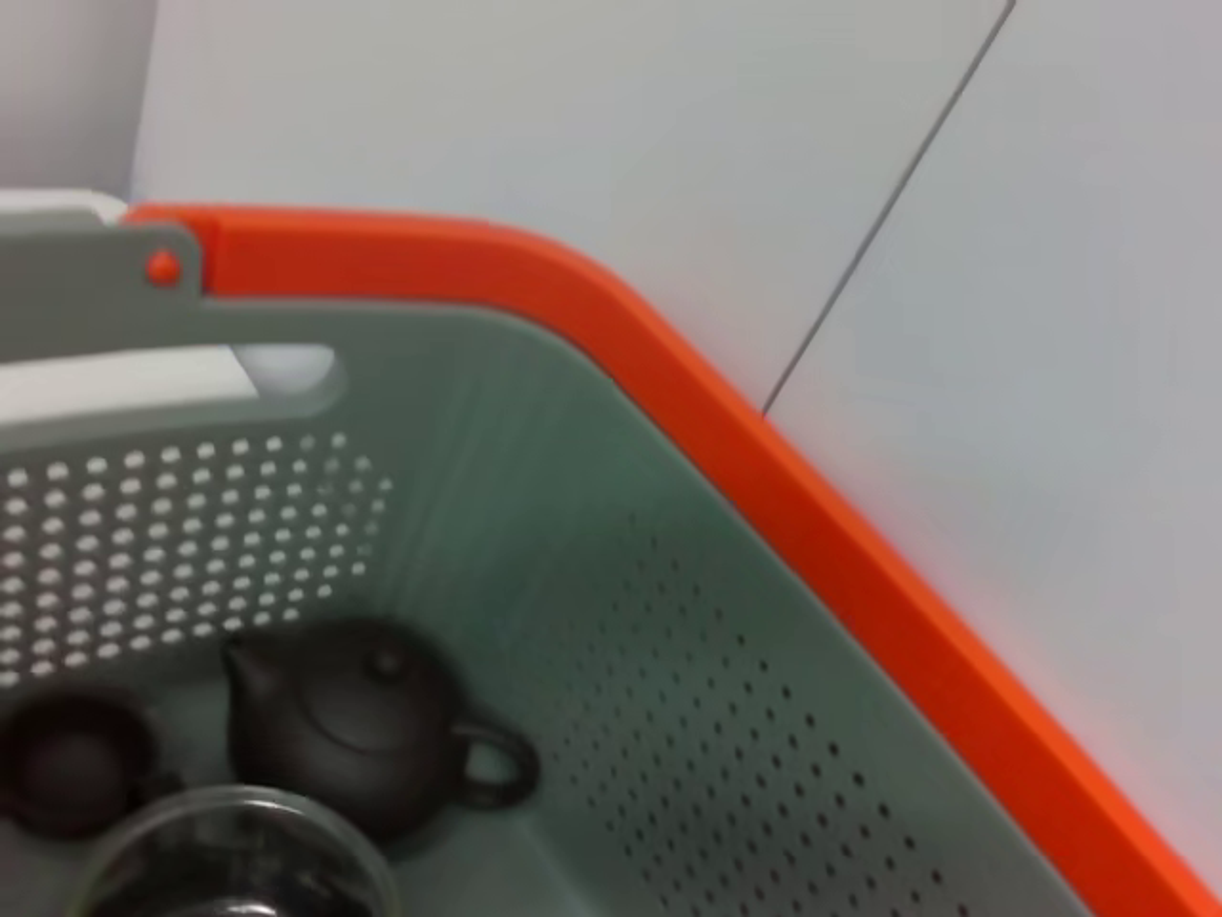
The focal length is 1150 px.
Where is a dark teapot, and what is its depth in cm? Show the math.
Location: (350, 721)
Edges: (230, 736), (482, 722)
Span in the image = √((482 - 230)² + (736 - 722)²) = 252 px
Actual span ≈ 8.2 cm
Distance from the camera = focal length · actual span / span in the image = 1150 · 8.2 / 252 = 37.4 cm
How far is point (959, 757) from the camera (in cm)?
29.0
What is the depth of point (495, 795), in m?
0.415
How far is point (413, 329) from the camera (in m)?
0.346
